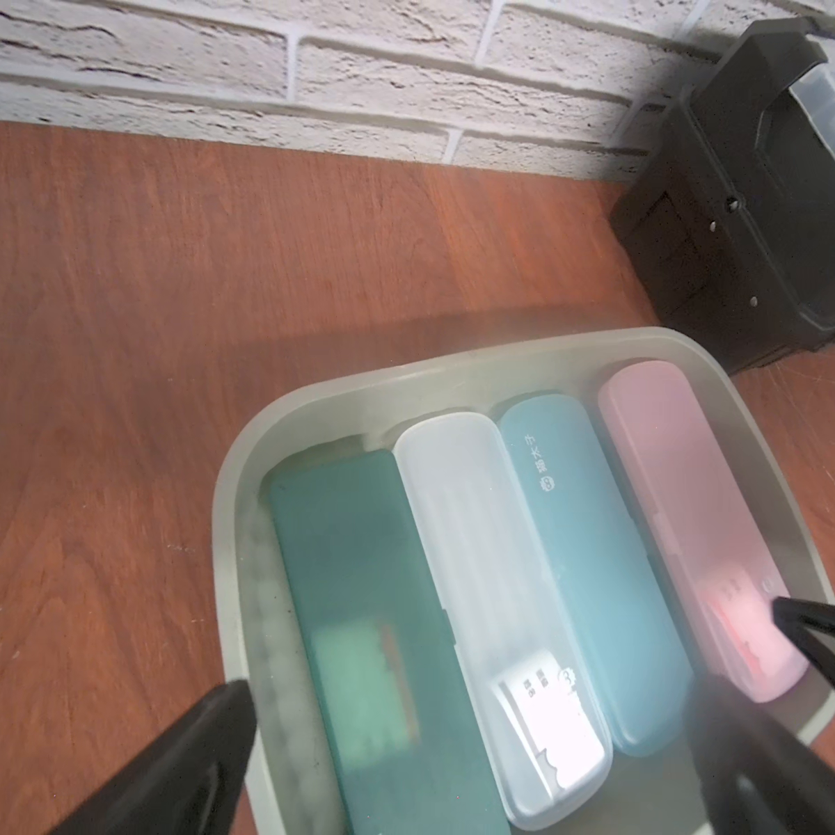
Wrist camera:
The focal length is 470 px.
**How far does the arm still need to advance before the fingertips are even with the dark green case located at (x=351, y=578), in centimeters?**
12.1 cm.

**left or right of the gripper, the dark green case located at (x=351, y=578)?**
Left.

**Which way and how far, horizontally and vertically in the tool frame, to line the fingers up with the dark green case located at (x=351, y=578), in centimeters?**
6.4 cm left, then 8.7 cm down.

